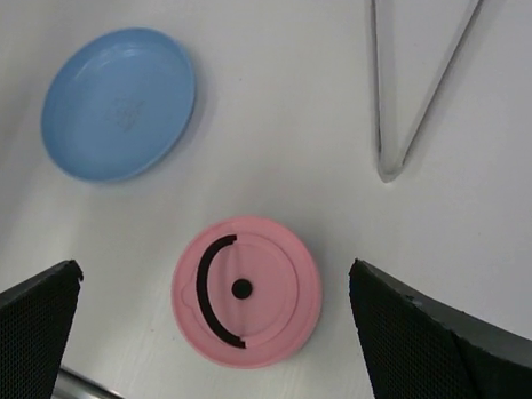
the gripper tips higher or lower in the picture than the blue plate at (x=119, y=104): lower
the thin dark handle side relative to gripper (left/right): left
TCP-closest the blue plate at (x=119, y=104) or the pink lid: pink lid
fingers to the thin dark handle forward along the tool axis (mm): 119
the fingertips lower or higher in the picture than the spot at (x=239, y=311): higher
